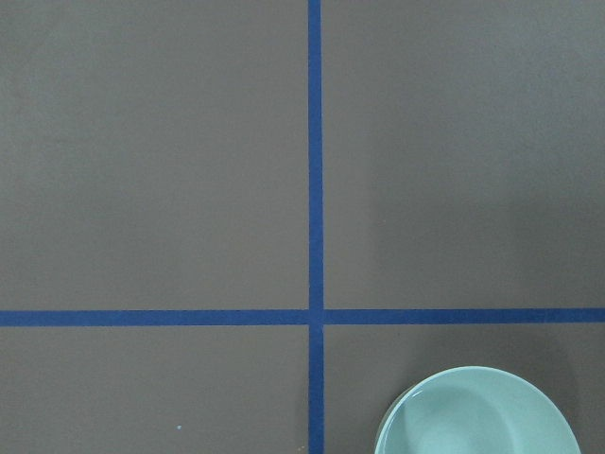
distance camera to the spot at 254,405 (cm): 26.2
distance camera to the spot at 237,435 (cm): 25.8
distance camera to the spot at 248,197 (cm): 28.6
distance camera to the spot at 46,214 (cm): 27.3
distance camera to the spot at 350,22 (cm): 31.8
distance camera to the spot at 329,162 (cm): 29.5
